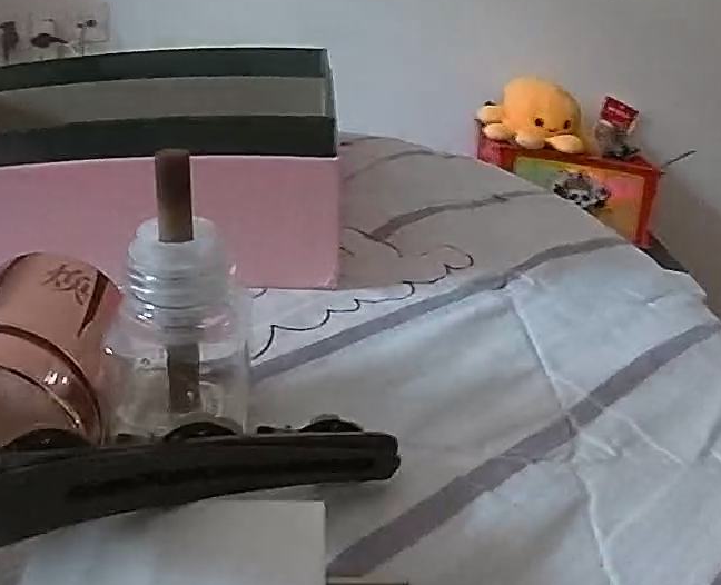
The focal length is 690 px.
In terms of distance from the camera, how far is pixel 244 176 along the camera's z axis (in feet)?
0.71

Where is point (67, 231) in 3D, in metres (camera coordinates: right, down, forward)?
(-0.099, -0.024, 0.221)

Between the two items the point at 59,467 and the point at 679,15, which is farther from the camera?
the point at 679,15

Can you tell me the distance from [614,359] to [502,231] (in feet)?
0.34

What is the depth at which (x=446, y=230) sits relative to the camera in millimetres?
289

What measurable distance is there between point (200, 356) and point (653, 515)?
0.11 m

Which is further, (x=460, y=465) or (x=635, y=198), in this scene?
(x=635, y=198)

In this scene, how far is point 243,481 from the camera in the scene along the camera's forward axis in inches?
4.75

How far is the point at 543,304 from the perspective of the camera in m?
0.23

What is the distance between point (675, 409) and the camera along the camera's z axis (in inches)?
7.22

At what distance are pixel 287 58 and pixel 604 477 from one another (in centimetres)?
34.1

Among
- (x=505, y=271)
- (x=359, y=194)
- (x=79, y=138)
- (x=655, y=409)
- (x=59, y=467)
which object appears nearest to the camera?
(x=59, y=467)

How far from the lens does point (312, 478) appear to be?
0.435 ft

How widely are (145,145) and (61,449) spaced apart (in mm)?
132

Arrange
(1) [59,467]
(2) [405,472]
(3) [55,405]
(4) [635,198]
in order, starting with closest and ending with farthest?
(1) [59,467], (3) [55,405], (2) [405,472], (4) [635,198]

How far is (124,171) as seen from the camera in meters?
0.21

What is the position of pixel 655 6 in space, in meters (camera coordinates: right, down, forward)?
(0.626, -0.610, 1.242)

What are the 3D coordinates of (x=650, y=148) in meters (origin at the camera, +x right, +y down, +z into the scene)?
(0.628, -0.331, 1.369)

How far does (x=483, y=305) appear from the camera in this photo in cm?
23.0

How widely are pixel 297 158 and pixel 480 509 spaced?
12.5cm

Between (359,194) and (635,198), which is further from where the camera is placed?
(635,198)

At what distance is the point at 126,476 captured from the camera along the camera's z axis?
0.10 metres

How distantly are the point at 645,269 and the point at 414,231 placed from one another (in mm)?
102
